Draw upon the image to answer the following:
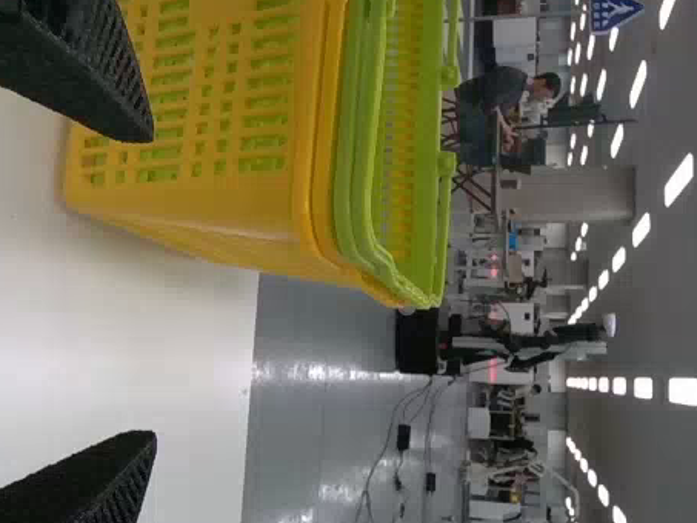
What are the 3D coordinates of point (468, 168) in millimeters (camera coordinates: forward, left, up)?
(5159, -1029, 795)

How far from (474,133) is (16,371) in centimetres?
469.6

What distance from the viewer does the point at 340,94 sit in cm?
31.4

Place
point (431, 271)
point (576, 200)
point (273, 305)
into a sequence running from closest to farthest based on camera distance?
point (431, 271) < point (273, 305) < point (576, 200)

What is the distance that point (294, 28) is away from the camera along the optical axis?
33.1 cm

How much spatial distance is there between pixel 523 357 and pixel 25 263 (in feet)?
14.862

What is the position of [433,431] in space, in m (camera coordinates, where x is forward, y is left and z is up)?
(6.279, -0.894, -1.797)

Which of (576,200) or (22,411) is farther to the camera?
(576,200)

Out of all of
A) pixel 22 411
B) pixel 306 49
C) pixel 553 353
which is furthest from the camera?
pixel 553 353

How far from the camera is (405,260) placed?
53.8 cm

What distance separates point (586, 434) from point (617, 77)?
4851mm

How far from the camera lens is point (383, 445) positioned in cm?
421.8

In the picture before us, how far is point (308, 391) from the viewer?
284.6 cm

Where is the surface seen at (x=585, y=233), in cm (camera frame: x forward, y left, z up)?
(794.2, -318.0, 38.3)

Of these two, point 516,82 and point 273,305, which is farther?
point 516,82

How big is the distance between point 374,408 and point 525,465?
478.5 cm

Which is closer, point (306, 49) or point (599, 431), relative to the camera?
point (306, 49)

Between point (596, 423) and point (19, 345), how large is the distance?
28.687 feet

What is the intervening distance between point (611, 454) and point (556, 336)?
457.2 cm

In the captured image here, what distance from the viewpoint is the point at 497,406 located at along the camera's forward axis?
26.353ft

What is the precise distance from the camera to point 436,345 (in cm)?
442.4

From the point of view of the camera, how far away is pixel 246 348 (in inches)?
25.91

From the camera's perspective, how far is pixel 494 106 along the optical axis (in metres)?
4.672
